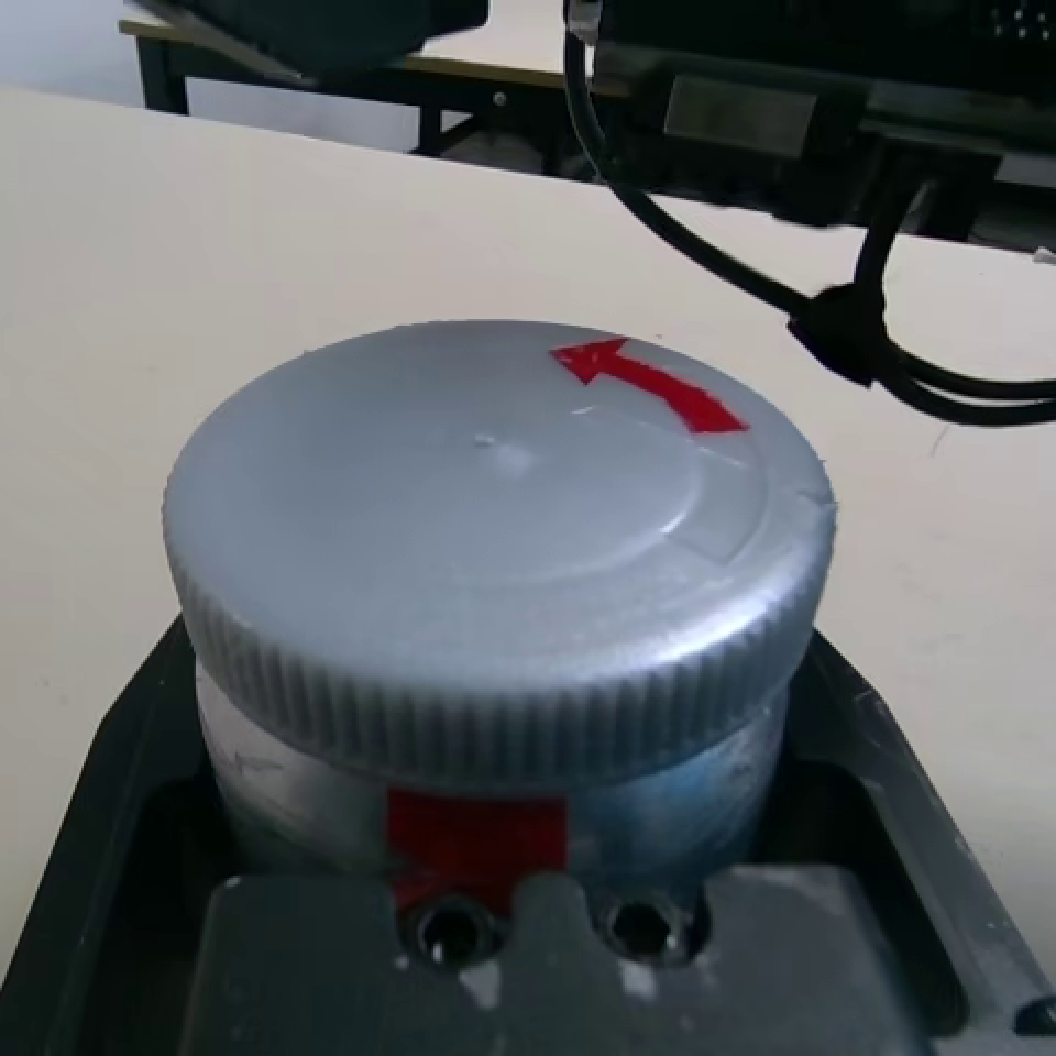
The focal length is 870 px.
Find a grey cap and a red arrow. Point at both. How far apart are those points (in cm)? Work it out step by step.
Grey cap: pixel (496, 559), depth ≈ 6.8 cm
Red arrow: pixel (696, 405), depth ≈ 8.3 cm
Offset across the image ≈ 2.5 cm
Depth offset = 8.3 - 6.8 = 1.5 cm
Total distance = sqrt(offset across the image^2 + depth offset^2) = sqrt(2.5^2 + 1.5^2) = 2.9 cm
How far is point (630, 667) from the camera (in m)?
0.06
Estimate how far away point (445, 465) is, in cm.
7.7
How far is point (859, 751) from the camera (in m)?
0.08
